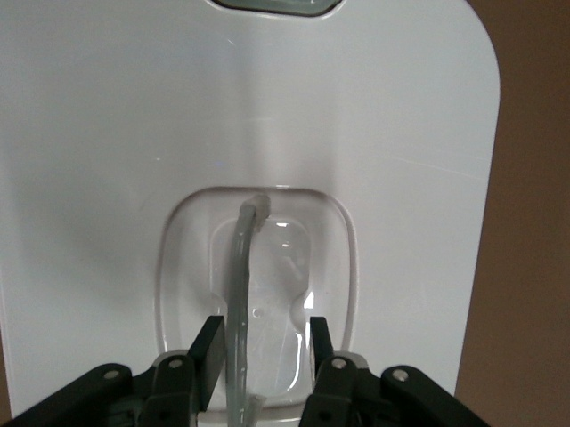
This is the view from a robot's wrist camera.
The point at 161,230 is how far from the camera? Answer: approx. 16.1 centimeters
Is the point at 383,412 in front of the point at 142,182, as seen from the camera? Answer: yes
I'd like to know which is nearer the camera: the point at 184,195 or the point at 216,399. Answer: the point at 184,195
The point at 458,85: less than 7 centimeters from camera? Answer: no
What is the distance between the camera and the point at 424,186? Answer: approx. 17.3 centimeters
Judging from the image, how far is the point at 184,195 from the point at 458,85? Answer: approx. 13.8 centimeters
Report the point-to-point distance between the point at 216,399 and the point at 142,182. Answer: approx. 12.0 centimeters
